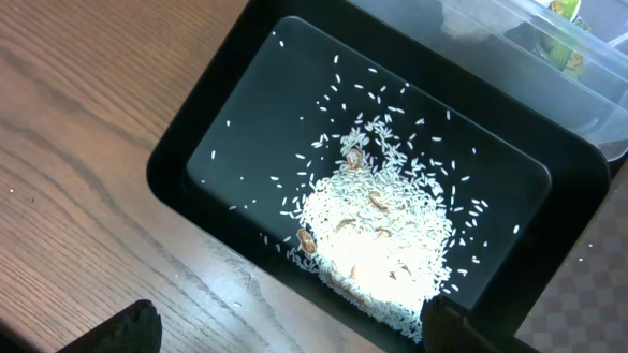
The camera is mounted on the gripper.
Please tell me the depth of the black tray @ 538,173 as seen from the camera. I need it in centimetres. Format: JSON
Answer:
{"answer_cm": 26.3}
The black tray @ 538,173: left or right of the hand? Format: JSON
Answer:
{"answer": "right"}
